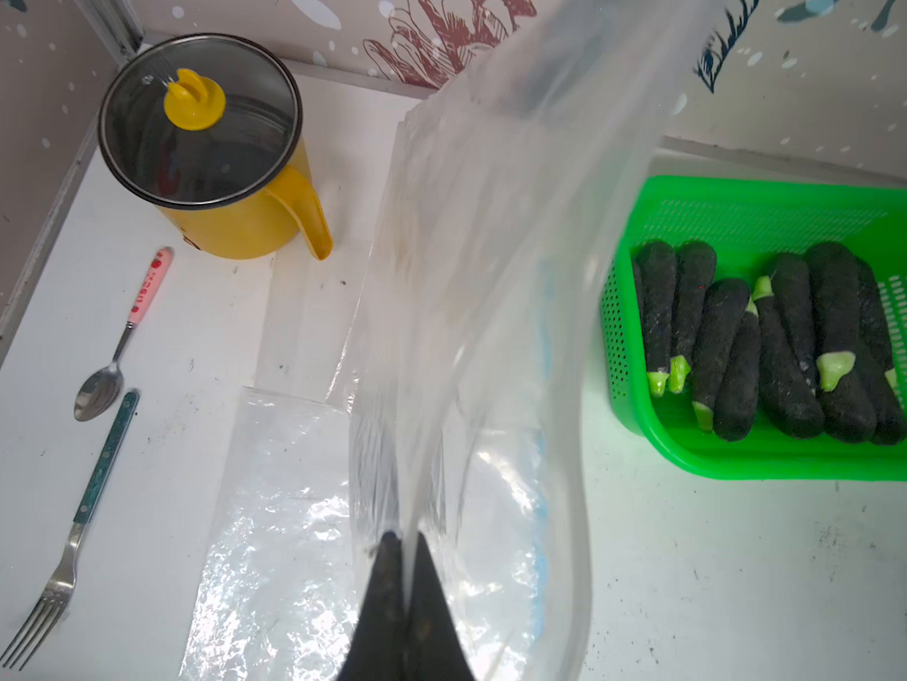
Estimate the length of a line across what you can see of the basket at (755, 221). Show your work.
Actual span ≈ 27.6 cm
Edge pixels: (772, 478), (776, 183)
Span in pixels = √((776 - 772)² + (478 - 183)²) = 295 px
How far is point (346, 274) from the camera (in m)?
0.43
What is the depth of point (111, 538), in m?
0.35
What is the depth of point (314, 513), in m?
0.37
